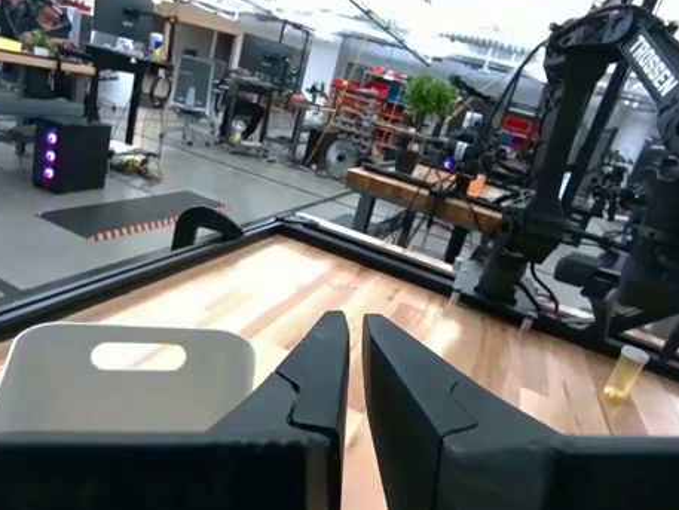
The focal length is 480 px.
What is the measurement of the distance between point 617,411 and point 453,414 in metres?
0.59

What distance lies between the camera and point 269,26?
5002 mm

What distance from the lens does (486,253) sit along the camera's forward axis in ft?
2.55

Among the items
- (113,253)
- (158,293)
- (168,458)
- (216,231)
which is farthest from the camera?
(113,253)

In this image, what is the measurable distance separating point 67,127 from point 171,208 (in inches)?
34.80

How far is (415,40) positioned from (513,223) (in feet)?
14.84

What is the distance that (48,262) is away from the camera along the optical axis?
2.35 m

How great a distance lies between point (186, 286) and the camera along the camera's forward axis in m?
0.56

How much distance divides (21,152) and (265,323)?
13.763ft

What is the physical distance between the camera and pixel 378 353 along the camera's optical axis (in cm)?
9.0

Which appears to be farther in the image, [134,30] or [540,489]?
[134,30]

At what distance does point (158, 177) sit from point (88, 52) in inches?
42.98

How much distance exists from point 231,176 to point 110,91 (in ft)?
4.46

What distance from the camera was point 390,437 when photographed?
8.6 cm

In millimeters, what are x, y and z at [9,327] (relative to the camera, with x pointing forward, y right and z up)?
(397, -284, -63)

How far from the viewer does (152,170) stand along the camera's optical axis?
423.5 centimetres

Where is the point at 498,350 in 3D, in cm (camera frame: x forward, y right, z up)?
(61.7, 20.0, -12.0)

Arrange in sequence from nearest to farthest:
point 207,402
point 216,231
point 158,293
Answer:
point 207,402
point 158,293
point 216,231

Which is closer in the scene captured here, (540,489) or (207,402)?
(540,489)

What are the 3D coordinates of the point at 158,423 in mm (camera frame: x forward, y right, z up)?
(315, -121, -112)

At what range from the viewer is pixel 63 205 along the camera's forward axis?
3.09 metres

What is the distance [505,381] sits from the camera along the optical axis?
0.54m

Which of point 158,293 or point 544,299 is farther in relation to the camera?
point 544,299
